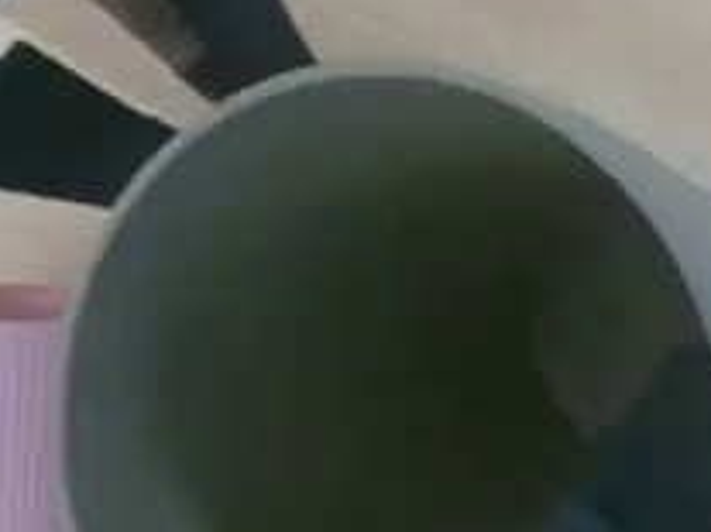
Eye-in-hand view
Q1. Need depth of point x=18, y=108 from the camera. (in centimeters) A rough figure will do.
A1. 17

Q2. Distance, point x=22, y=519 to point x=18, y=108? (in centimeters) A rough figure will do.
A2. 32

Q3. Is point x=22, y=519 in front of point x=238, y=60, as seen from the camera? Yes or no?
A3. no

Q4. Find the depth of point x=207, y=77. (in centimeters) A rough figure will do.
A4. 19

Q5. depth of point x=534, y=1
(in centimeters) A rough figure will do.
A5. 26

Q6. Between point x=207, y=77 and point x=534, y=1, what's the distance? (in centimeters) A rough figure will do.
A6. 10

